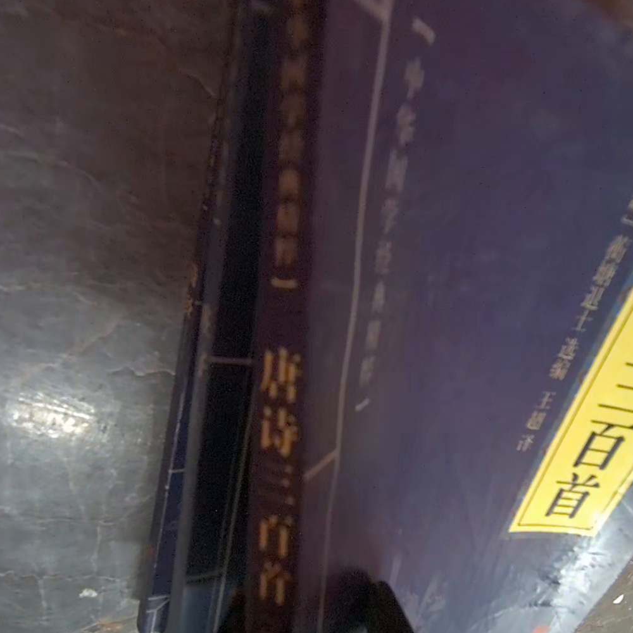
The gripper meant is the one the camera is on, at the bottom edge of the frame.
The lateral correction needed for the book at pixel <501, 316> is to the right.
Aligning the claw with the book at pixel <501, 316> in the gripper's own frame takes 3.8 cm right and 5.7 cm up.
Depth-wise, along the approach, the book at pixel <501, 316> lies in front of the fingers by 1.9 cm.
